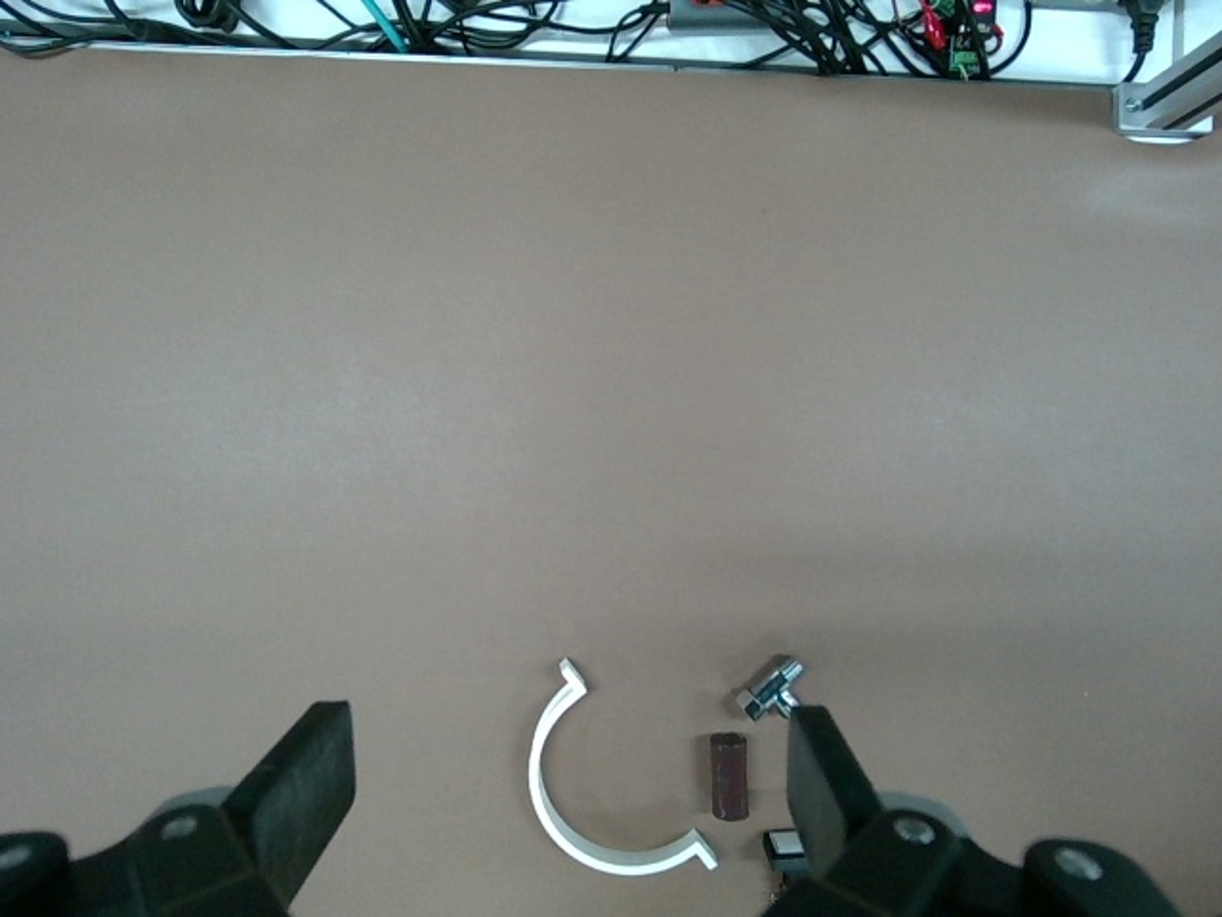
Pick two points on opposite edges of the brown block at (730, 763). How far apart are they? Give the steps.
Real size ≈ 6.6 cm
Opposite edges: (730, 732), (730, 820)
Size in the image = 820 − 732 = 88 px
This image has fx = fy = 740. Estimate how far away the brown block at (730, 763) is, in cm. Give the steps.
Depth = focal length × real size ÷ size in the image = 740 × 6.6 ÷ 88 = 55.5 cm
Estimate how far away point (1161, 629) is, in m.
0.621
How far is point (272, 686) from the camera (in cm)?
58.9
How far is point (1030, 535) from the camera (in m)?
0.617
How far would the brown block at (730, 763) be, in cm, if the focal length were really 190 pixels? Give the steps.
Depth = focal length × real size ÷ size in the image = 190 × 6.6 ÷ 88 = 14.2 cm
